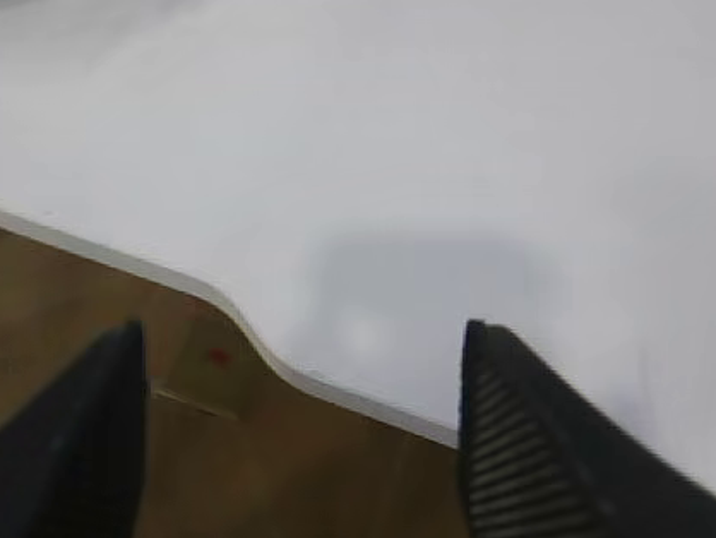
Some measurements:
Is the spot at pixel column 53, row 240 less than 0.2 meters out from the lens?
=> no
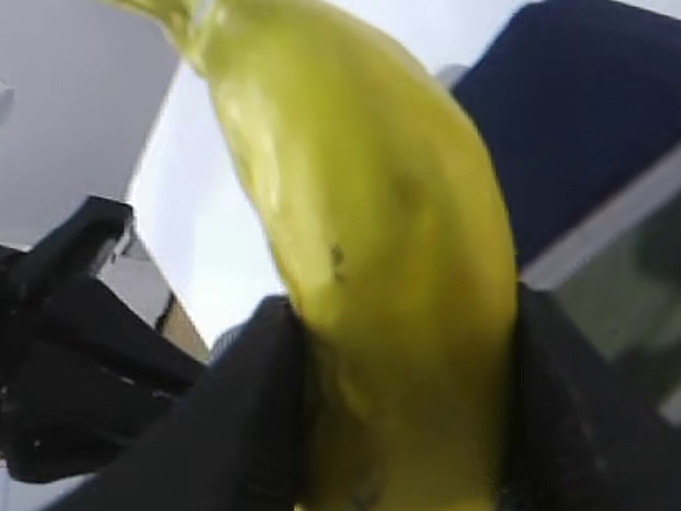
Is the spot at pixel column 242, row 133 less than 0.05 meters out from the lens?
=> no
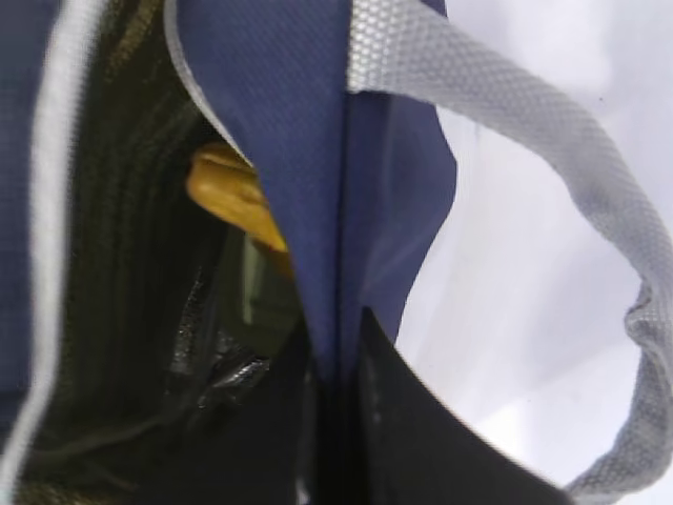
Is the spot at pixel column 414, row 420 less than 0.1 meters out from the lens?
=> yes
